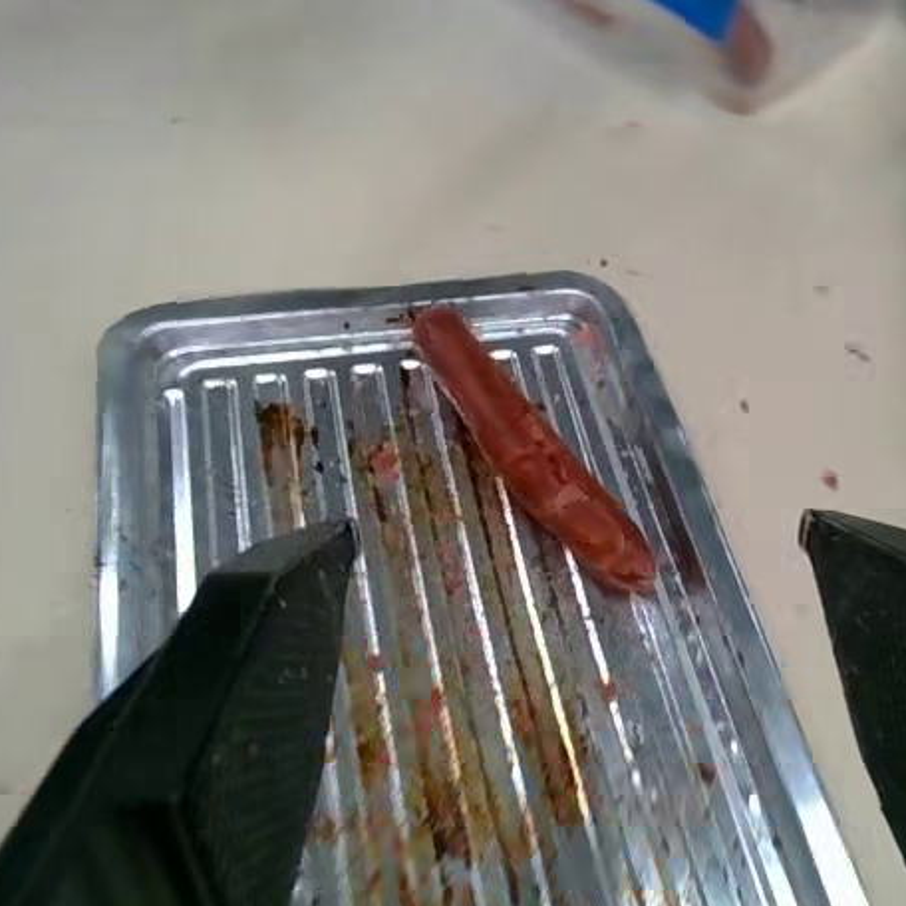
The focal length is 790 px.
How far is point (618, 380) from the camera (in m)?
0.220
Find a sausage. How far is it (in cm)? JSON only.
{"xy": [547, 477], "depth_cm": 19.2}
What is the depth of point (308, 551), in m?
0.085
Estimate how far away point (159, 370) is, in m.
0.197
